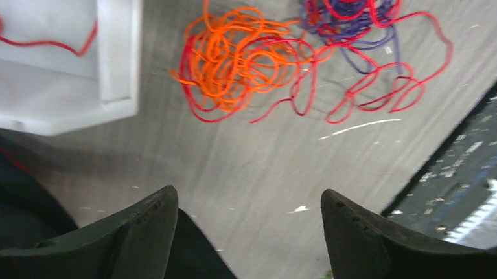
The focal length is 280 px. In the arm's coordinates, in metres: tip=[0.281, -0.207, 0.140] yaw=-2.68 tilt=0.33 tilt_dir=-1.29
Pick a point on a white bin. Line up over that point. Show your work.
White bin: pixel (51, 92)
Where the gripper would land: (241, 109)
Offset right in the image ≈ -0.136 m
Offset up in the image ≈ 0.028 m
Image right, in the arm's axes = (cos(yaw), sin(yaw)) = (cos(-2.68), sin(-2.68)) = (-0.895, -0.445)
Image up, in the arm's axes = (-sin(yaw), cos(yaw)) = (0.445, -0.895)
Move = offset right × image right + offset up × image up = -0.136 × (-0.895, -0.445) + 0.028 × (0.445, -0.895) = (0.134, 0.035) m
Target = tip + move = (0.281, -0.207) + (0.134, 0.035) = (0.415, -0.172) m
Length of the move = √(0.134² + 0.035²) = 0.138 m
Lined up before the move (within 0.02 m)? 0.138 ≥ 0.02, so no
